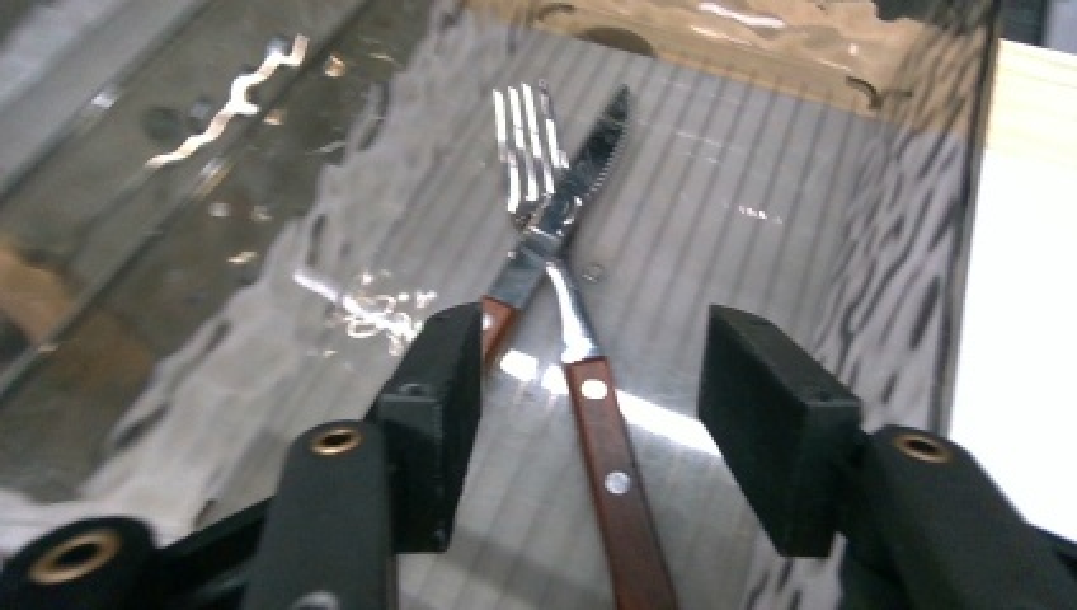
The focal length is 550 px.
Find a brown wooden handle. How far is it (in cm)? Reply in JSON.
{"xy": [631, 537], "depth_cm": 14.8}
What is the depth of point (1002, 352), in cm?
17.1
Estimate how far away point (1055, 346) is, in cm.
17.1
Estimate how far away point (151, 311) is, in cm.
16.3
